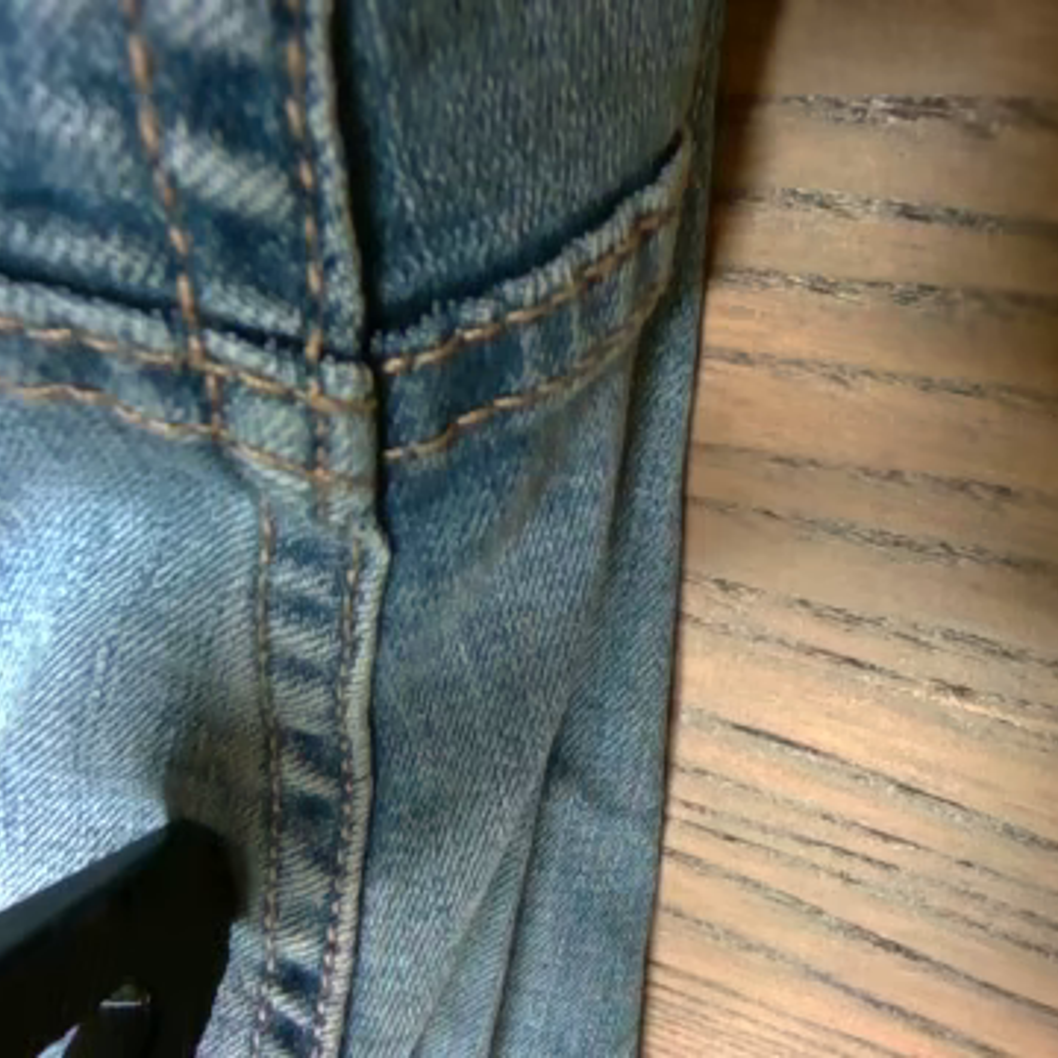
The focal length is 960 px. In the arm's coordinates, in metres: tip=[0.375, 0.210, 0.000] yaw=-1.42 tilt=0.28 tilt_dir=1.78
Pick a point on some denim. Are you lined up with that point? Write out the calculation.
Denim: pixel (221, 274)
Where the gripper would land: (710, 777)
Gap right in the image ~ -0.033 m
Gap up in the image ~ 0.059 m
Image right, in the arm's axes = (cos(yaw), sin(yaw)) = (cos(-1.42), sin(-1.42)) = (0.150, -0.989)
Image up, in the arm's axes = (-sin(yaw), cos(yaw)) = (0.989, 0.150)
Move = gap right * image right + gap up * image up = -0.033 * (0.150, -0.989) + 0.059 * (0.989, 0.150) = (0.053, 0.041) m
Target = tip + move = (0.375, 0.210) + (0.053, 0.041) = (0.428, 0.251) m
Length of the move = sqrt(0.053**2 + 0.041**2) = 0.067 m
Lined up (within 0.02 m)? 0.067 >= 0.02, so no
